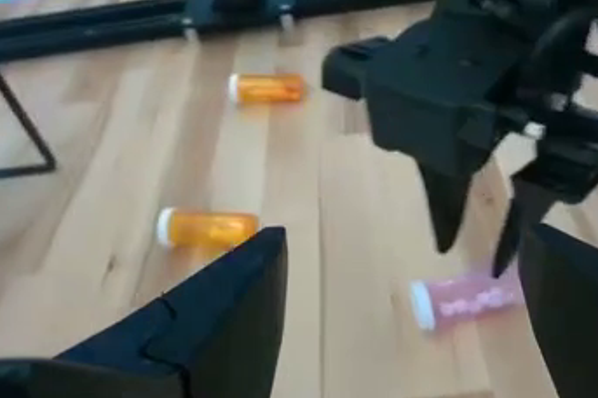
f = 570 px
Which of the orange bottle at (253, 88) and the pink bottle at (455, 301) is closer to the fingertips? The pink bottle
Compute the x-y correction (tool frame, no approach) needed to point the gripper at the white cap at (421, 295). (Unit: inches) Right 1.2 inches; down 5.6 inches
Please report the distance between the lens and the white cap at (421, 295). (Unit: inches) 13.4 inches
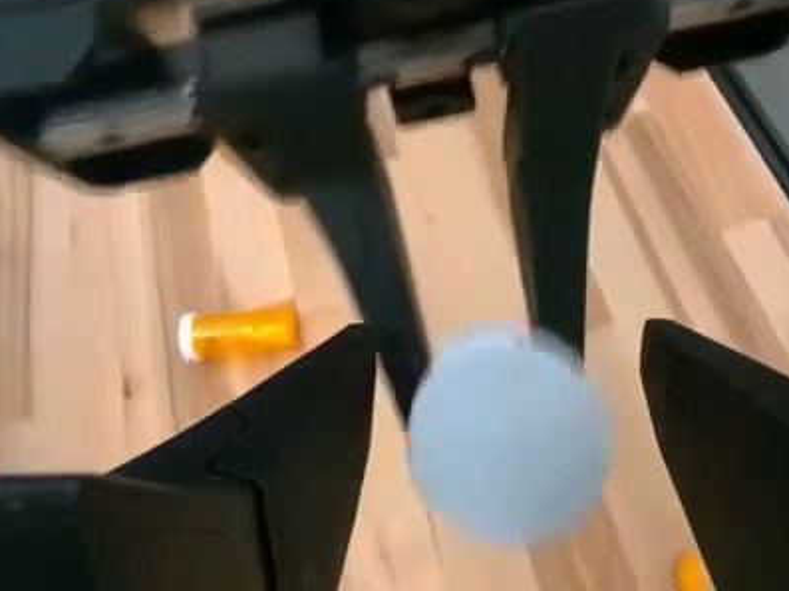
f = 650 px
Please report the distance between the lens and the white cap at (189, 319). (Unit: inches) 14.1 inches
